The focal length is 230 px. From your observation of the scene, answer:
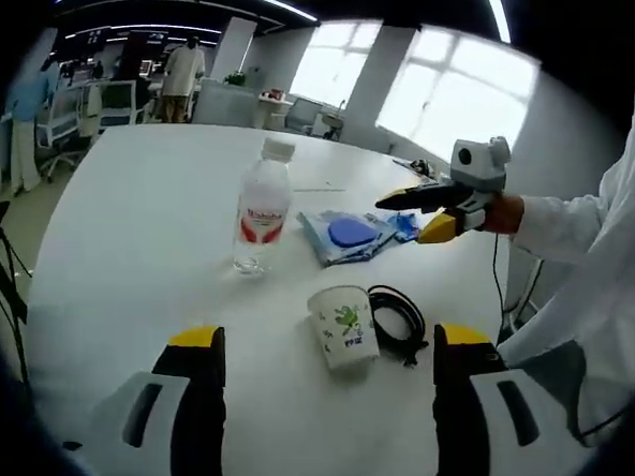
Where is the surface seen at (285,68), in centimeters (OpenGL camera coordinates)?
(-74.9, 367.8, -387.7)

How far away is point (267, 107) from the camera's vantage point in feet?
10.125

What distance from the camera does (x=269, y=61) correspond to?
13.830 ft

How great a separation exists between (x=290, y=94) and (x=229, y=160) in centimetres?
423.4

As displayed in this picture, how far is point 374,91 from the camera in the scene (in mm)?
2590

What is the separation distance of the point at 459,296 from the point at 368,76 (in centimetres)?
331.3

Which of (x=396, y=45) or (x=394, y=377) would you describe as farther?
(x=396, y=45)

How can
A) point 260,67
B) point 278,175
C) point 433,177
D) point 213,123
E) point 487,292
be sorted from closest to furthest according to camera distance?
point 278,175, point 487,292, point 213,123, point 433,177, point 260,67

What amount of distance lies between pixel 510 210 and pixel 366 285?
0.829 feet

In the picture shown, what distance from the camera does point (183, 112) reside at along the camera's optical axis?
1938 millimetres

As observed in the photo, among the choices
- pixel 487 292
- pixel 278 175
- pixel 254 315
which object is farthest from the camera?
pixel 487 292

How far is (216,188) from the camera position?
17.01 inches

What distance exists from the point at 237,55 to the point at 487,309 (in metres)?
6.295

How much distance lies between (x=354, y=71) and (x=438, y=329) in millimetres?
3817

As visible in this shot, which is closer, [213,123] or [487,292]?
[487,292]

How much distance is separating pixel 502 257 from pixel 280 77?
16.939 ft

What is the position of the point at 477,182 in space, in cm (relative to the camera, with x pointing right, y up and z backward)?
(20.7, 7.0, -23.3)

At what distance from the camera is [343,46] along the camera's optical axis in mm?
2815

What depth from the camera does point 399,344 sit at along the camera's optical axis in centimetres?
24.9

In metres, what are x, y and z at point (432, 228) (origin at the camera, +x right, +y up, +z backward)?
(0.120, 0.009, -0.214)

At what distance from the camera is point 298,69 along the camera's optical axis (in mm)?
3634

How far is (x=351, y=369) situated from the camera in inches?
8.74

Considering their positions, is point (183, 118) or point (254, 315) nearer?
point (254, 315)
